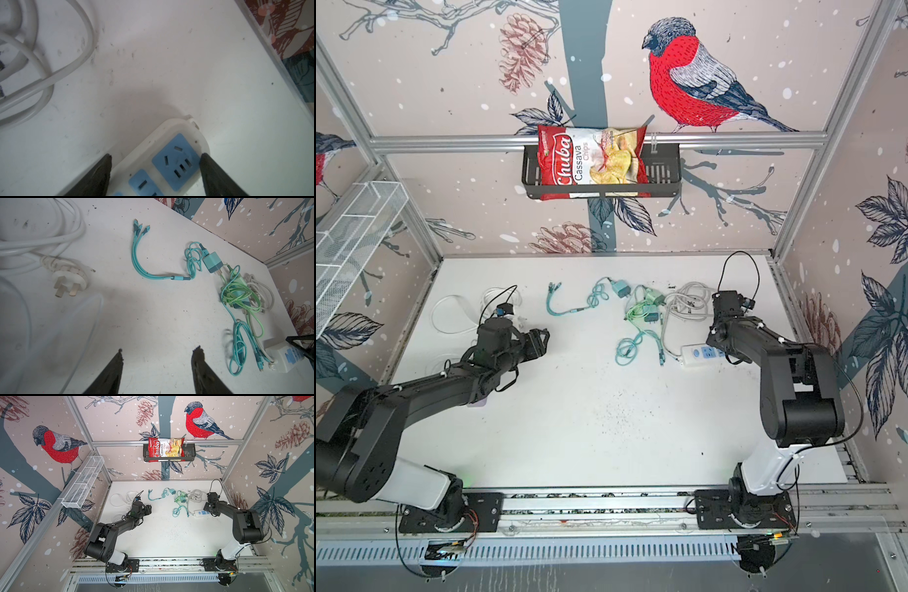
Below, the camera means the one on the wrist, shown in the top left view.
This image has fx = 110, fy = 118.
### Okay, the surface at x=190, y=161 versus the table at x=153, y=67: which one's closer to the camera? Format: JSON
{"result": "surface at x=190, y=161"}

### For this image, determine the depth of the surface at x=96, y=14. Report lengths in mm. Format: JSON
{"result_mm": 115}

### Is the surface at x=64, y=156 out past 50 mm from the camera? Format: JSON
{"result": true}

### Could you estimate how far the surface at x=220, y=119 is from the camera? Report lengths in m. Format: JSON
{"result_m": 0.126}

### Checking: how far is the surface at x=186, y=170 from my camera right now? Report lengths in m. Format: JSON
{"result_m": 0.088}

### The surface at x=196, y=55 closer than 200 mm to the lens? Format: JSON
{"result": true}

